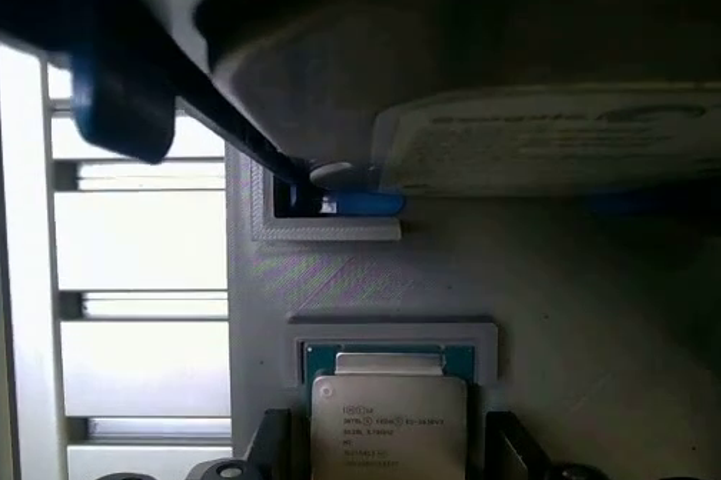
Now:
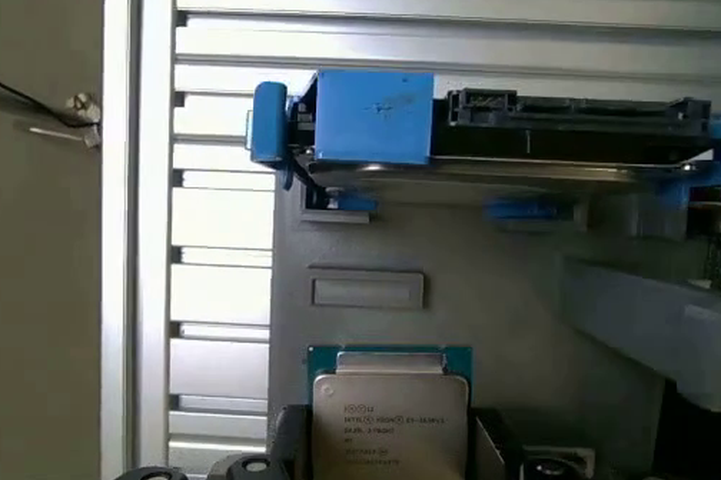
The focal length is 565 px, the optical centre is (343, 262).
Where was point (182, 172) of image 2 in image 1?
[73, 165]
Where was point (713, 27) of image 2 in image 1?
out of view
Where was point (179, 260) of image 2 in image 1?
[77, 314]
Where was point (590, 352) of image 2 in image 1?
out of view
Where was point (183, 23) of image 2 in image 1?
out of view
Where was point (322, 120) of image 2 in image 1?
out of view
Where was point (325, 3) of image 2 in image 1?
out of view
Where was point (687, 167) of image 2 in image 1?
out of view
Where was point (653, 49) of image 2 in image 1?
out of view
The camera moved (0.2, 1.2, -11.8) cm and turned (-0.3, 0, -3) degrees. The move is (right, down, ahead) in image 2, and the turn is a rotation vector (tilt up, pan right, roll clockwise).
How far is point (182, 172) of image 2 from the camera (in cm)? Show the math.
Match in image 1: (73, 165)
Lens distortion: small
With the camera's turn undone = (73, 165) rotated by (0.3, 0, 3) degrees = (78, 148)
Parallax in x = 78 - 182 = -104 px
Pixels from centre = 78 - 343 = -265 px
Depth = (focal length * move right - pixels from centre * move ahead) / parallax = (565 * 0.2 - (-265) * (-11.8)) / (-104) = (113 - 3127) / (-104) = -3014 / (-104) = 29.0 cm
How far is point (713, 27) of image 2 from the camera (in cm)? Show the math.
Match in image 1: out of view, so can't triangulate
Depth ~ 27.2 cm
